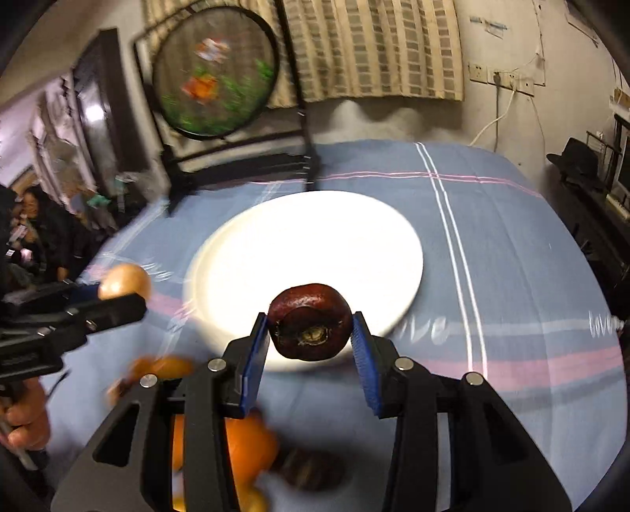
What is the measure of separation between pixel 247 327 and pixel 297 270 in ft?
0.281

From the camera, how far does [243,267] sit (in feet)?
0.942

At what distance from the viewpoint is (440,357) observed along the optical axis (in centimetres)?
16.4

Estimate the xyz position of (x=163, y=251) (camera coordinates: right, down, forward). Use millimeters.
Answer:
(-255, -11, 360)

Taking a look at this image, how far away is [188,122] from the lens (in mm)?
403

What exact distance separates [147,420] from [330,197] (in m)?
0.323

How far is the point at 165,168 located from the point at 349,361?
1.807ft

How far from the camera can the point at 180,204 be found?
50.2 cm

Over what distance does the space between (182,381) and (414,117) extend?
109.1 cm

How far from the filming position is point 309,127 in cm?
38.7

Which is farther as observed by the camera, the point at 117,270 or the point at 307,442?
the point at 307,442

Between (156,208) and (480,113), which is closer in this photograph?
(156,208)

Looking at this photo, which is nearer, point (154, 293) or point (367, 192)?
point (154, 293)

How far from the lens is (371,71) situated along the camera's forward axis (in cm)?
67.9

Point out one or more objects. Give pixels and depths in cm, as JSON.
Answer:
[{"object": "dark red-brown fruit", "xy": [310, 321], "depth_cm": 10.2}]

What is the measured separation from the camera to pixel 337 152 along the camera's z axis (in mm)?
524

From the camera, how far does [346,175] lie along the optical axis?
0.423 meters

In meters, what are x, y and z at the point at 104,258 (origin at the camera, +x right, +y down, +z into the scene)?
(-0.443, 0.003, 0.376)
